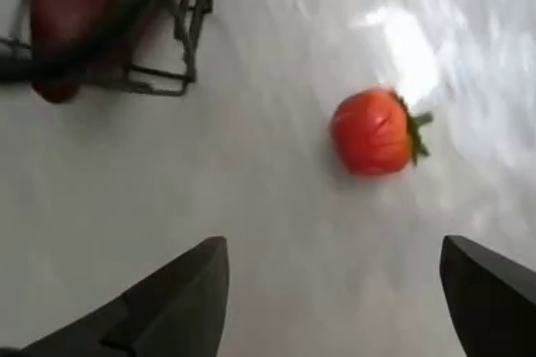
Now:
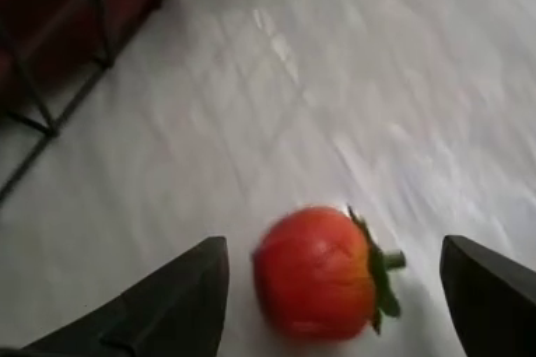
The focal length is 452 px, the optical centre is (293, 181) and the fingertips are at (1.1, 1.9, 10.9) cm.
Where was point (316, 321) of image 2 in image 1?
[370, 166]
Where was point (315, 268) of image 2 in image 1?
[370, 136]
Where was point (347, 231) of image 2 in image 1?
[393, 108]
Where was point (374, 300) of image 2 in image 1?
[410, 150]
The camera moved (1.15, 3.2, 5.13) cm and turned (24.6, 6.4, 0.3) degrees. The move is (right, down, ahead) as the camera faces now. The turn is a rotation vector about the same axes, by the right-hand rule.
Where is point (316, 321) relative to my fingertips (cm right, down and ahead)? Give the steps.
In image 1: (370, 166)
Lens distortion: small
Corrected for the turn = (370, 166) rotated by (-24.6, -6.4, -0.3) degrees = (323, 369)
Shift in y = 369 - 321 = 48 px
Pixels from centre = 369 - 181 = 188 px
Depth = (focal length * move down - pixels from centre * move ahead) / shift = (452 * 3.2 - 188 * 5.13) / 48 = (1446.4 - 964.44) / 48 = 481.96 / 48 = 10.0 cm
Right of the camera = (x - centre x) * depth / focal length = (316 - 293) * 10.0 / 452 = 0.5 cm
Down from the camera = (y - centre y) * depth / focal length = (321 - 181) * 10.0 / 452 = 3.1 cm
Offset = (right, down, depth) - fingertips = (0.5, 3.1, 10.0) - (1.1, 1.9, 10.9) = (-0.6, 1.2, -0.9) cm
Between the fingers? yes
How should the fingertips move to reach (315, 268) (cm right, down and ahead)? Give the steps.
In image 1: (370, 136)
Lens distortion: small
Corrected for the turn = (370, 136) rotated by (-24.6, -6.4, -0.3) degrees = (321, 335)
Shift in y = 335 - 268 = 67 px
Pixels from centre = 335 - 181 = 154 px
Depth = (focal length * move down - pixels from centre * move ahead) / shift = (452 * 3.2 - 154 * 5.13) / 67 = (1446.4 - 790.02) / 67 = 656.38 / 67 = 9.8 cm
Right of the camera = (x - centre x) * depth / focal length = (315 - 293) * 9.8 / 452 = 0.5 cm
Down from the camera = (y - centre y) * depth / focal length = (268 - 181) * 9.8 / 452 = 1.9 cm
Offset = (right, down, depth) - fingertips = (0.5, 1.9, 9.8) - (1.1, 1.9, 10.9) = (-0.6, 0.0, -1.1) cm
Between the fingers? yes
